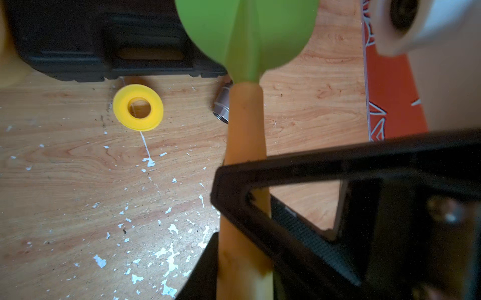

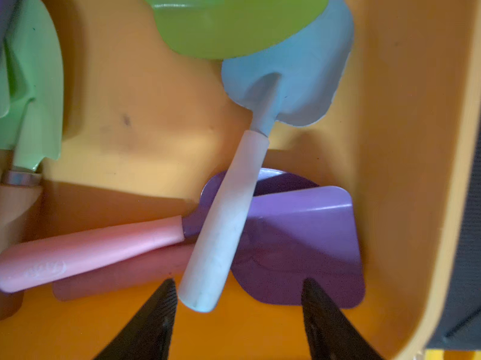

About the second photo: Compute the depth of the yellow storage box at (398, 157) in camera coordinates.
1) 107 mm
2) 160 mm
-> 1
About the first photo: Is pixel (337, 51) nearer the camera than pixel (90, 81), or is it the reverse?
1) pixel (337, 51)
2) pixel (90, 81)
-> 2
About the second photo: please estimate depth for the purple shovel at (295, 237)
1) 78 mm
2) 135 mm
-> 2
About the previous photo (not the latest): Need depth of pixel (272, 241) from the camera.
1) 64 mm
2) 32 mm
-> 1
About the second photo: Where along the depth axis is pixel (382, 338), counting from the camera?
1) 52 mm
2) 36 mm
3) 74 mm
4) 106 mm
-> 4
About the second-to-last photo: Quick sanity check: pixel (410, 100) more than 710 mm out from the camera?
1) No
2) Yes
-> 1
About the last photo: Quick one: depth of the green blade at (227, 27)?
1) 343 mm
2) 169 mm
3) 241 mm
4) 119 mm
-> 4
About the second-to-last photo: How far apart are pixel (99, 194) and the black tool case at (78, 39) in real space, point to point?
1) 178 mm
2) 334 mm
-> 1
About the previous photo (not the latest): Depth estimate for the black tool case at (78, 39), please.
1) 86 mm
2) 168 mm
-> 2
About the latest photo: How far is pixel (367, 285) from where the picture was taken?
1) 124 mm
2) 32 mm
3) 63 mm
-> 1
